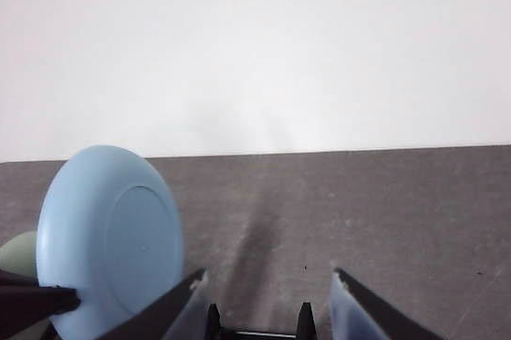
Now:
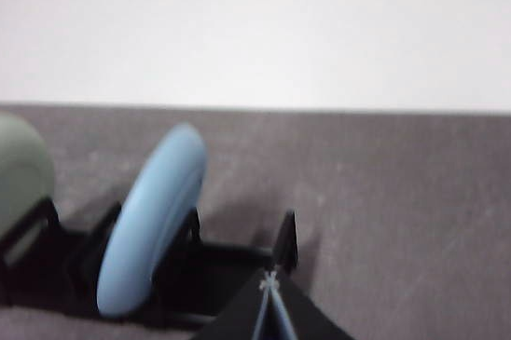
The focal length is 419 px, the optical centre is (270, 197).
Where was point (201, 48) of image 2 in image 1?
[200, 101]
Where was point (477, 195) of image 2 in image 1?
[487, 250]
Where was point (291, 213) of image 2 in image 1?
[307, 303]
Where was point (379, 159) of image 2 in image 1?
[386, 211]
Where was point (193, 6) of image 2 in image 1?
[188, 63]
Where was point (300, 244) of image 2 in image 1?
[318, 321]
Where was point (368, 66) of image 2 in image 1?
[368, 108]
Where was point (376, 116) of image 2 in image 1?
[379, 156]
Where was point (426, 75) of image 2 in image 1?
[427, 114]
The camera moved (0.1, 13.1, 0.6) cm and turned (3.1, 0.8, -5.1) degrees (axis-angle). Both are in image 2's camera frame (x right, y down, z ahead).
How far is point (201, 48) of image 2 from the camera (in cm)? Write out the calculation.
Same point in image 1: (200, 101)
Lens distortion: small
With the camera's turn undone = (200, 101) rotated by (-3.1, -0.8, 5.1) degrees = (203, 118)
Shift in y = 118 − 48 = 70 px
Pixels from centre = 118 − 197 = -79 px
Depth = (focal length × move down − pixels from centre × move ahead) / shift = (419 × 13.1 − (-79) × 0.6) / 70 = (5488.9 − (-47.4)) / 70 = 5536.3 / 70 = 79.1 cm
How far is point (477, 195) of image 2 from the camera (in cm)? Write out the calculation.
Same point in image 1: (487, 250)
Lens distortion: small
With the camera's turn undone = (487, 250) rotated by (-3.1, -0.8, 5.1) degrees = (475, 292)
Shift in y = 292 − 195 = 97 px
Pixels from centre = 292 − 197 = 95 px
Depth = (focal length × move down − pixels from centre × move ahead) / shift = (419 × 13.1 − 95 × 0.6) / 97 = (5488.9 − 57) / 97 = 5431.9 / 97 = 56.0 cm
